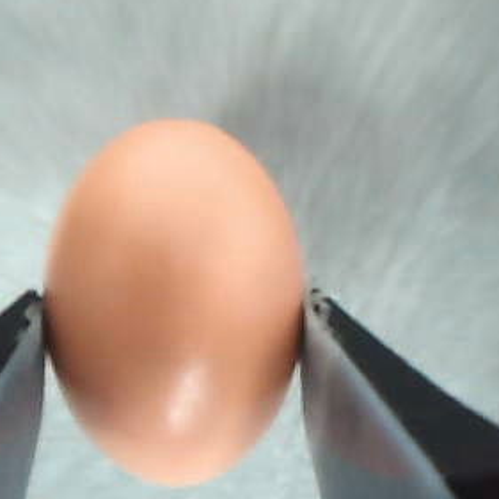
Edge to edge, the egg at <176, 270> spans 3.9 cm.
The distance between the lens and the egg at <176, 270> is 11.3 cm.
